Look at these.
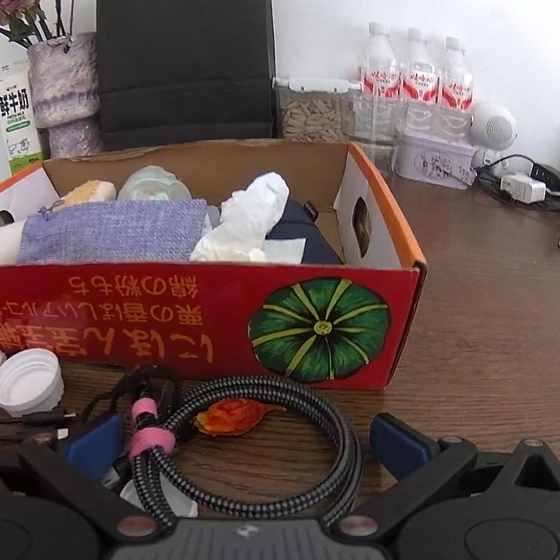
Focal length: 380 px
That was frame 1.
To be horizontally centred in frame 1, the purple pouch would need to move right.
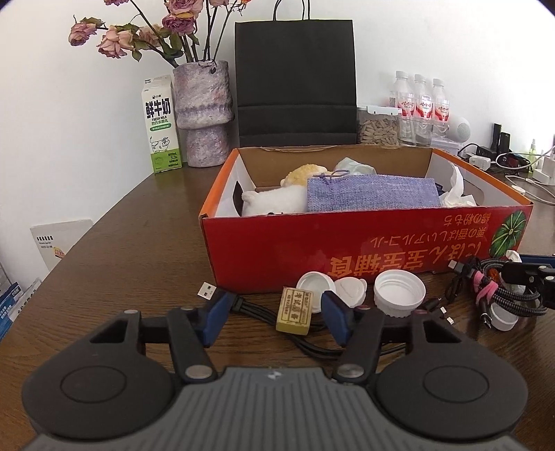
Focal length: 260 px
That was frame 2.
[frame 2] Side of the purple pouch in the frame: right.
